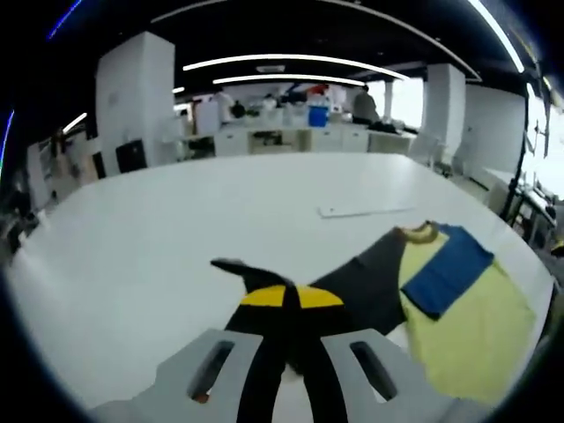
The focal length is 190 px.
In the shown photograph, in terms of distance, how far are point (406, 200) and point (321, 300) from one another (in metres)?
0.523

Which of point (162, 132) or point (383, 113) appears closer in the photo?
point (162, 132)

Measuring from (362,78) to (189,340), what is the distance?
7.242 m

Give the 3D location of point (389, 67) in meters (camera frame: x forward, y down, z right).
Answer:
(3.457, -3.857, 2.755)

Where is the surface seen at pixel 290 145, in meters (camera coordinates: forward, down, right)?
(4.616, -1.604, 0.031)

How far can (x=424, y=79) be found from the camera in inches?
116.04

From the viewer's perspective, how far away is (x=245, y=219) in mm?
423

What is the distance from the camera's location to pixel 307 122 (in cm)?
215.7

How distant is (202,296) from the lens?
0.832ft

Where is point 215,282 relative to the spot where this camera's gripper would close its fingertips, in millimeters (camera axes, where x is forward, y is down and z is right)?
(153, 72, -120)

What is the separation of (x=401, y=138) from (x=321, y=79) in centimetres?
466.6

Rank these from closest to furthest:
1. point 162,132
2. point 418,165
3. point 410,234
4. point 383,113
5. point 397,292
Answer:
1. point 397,292
2. point 410,234
3. point 418,165
4. point 162,132
5. point 383,113

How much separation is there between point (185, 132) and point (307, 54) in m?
3.708

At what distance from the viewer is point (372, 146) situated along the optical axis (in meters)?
2.380

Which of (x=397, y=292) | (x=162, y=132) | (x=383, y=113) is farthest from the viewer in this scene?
(x=383, y=113)

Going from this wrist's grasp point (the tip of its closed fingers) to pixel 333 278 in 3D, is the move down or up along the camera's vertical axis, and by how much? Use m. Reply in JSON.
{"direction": "down", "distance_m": 0.060}

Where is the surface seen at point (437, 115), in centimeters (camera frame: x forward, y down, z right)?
(260.8, -195.3, 309.8)

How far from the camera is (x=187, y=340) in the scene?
180 mm

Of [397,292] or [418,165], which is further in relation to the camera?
[418,165]

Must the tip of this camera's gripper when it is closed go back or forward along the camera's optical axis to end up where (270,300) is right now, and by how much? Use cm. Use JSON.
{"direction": "back", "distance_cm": 3.2}

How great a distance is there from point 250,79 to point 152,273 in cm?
652.7

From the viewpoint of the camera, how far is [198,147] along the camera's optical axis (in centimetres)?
274.0

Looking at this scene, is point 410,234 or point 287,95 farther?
point 287,95

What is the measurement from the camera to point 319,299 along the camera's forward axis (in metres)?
0.095

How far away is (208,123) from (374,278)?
91.44 inches

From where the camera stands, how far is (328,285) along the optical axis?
0.868 feet

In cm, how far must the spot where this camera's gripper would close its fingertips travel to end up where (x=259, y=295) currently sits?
3.2
